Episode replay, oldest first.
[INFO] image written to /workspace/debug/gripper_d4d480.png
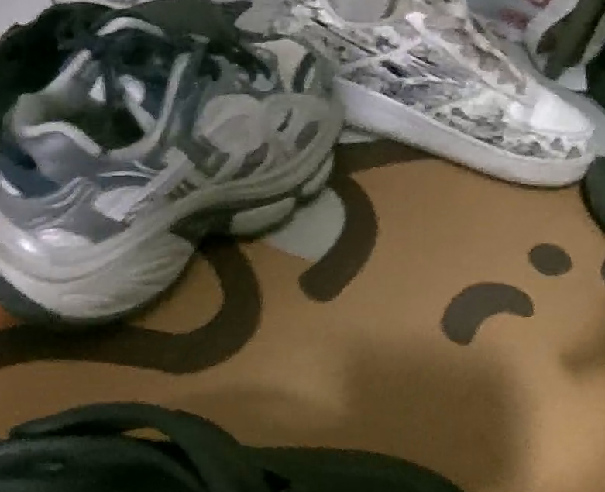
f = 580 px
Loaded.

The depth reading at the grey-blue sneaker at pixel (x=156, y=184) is 25.0 cm.
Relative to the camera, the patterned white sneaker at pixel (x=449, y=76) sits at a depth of 39.5 cm.
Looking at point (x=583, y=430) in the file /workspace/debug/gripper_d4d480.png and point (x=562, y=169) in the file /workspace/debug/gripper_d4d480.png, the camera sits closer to point (x=583, y=430) in the file /workspace/debug/gripper_d4d480.png.
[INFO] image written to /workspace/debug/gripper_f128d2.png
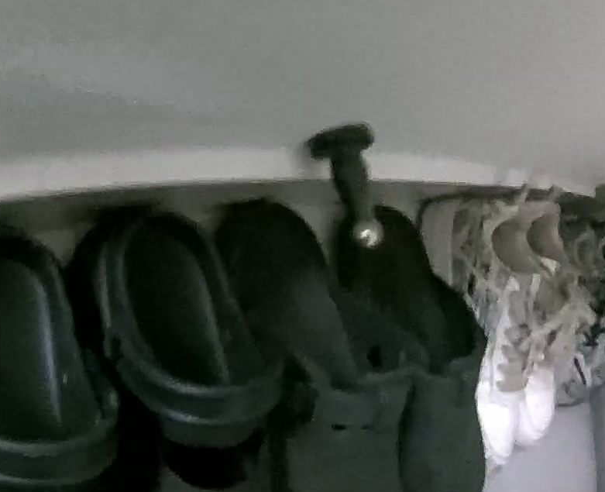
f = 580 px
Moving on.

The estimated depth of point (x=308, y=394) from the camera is 35.4 cm.
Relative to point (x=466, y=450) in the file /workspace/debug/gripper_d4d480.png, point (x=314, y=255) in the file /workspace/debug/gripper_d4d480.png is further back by 6.4 cm.
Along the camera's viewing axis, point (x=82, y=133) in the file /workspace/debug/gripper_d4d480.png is 21.4 cm out.
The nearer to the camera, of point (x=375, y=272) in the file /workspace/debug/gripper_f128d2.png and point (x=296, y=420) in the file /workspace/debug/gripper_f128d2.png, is point (x=296, y=420) in the file /workspace/debug/gripper_f128d2.png.
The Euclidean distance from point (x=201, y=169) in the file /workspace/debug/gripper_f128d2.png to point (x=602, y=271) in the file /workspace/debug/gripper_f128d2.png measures 63.1 cm.
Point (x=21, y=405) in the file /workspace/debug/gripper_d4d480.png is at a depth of 24.5 cm.
